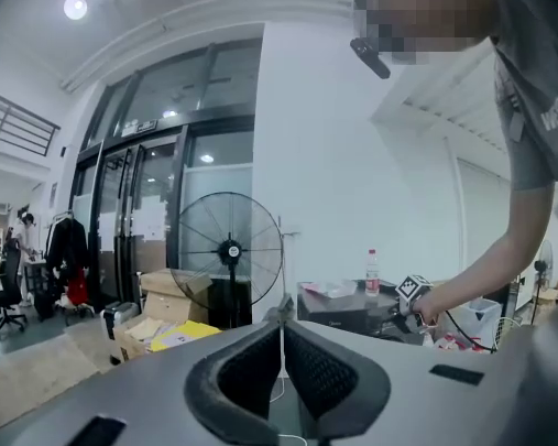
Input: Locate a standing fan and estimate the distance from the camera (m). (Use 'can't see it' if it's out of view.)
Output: (227, 252), 1.06 m
